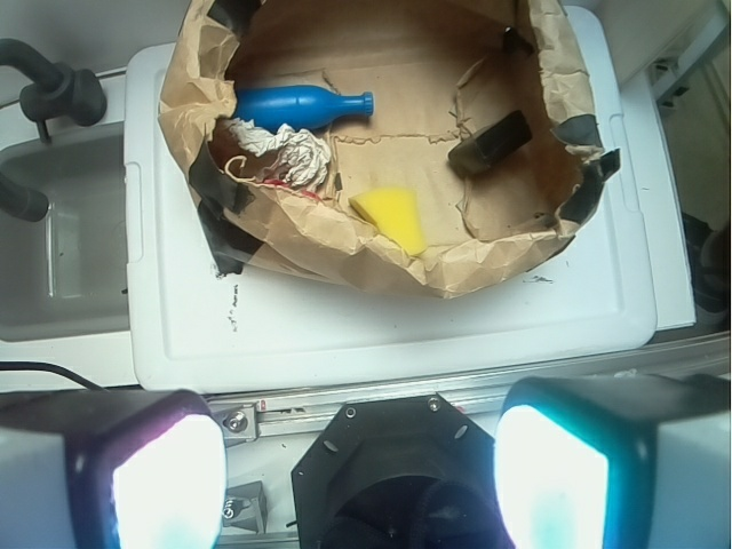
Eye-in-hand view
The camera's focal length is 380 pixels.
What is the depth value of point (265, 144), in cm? 25.3 cm
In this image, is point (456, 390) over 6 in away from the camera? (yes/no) yes
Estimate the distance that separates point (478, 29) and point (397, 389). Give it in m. 0.279 m
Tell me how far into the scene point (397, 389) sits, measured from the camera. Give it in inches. 11.1 in
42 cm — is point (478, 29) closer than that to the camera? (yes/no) yes
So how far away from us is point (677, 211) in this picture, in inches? 11.4 in
